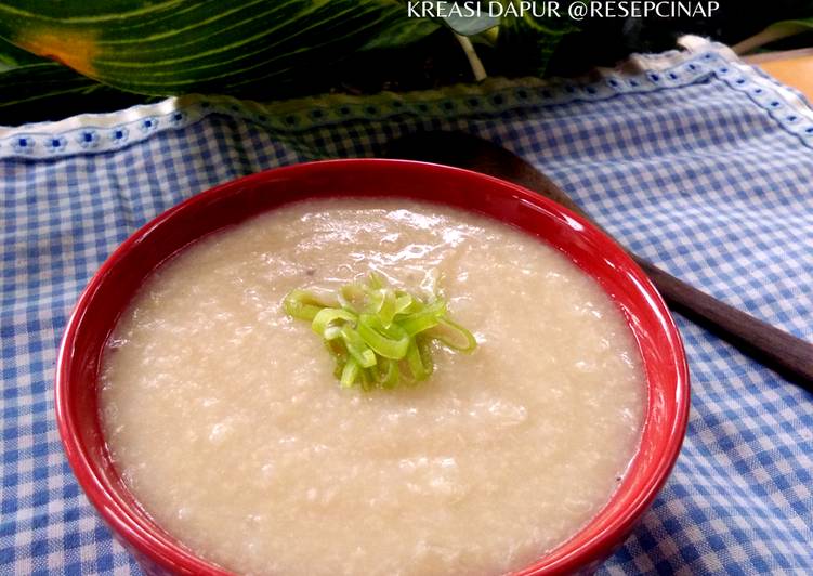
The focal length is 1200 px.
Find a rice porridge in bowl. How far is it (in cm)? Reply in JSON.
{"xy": [371, 449], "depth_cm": 24.9}
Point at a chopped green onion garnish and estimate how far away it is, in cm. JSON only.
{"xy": [378, 330], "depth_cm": 26.6}
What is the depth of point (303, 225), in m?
0.305
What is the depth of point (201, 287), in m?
0.286
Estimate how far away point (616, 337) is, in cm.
28.0
